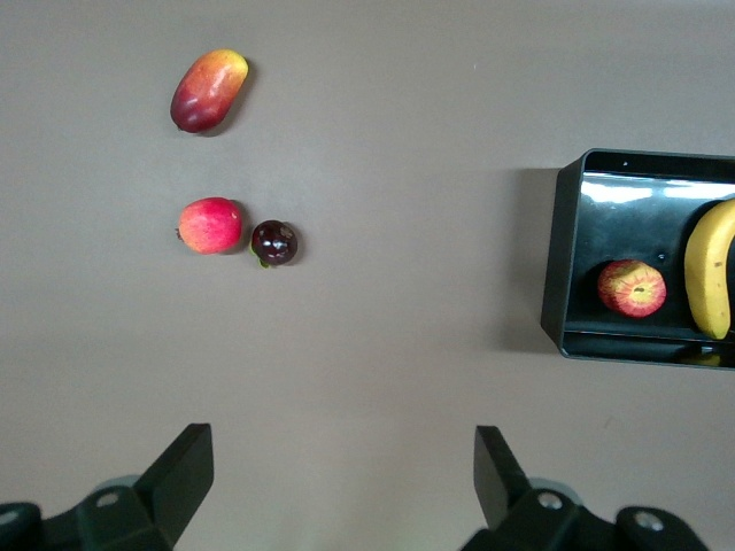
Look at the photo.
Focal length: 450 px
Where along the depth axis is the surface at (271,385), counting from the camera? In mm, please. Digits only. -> 651
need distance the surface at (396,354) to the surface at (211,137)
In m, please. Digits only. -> 0.397
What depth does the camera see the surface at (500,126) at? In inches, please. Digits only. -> 23.1
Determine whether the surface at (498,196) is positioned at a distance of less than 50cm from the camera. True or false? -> false
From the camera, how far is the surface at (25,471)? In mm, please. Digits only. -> 691
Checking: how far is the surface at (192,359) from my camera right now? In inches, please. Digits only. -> 25.7
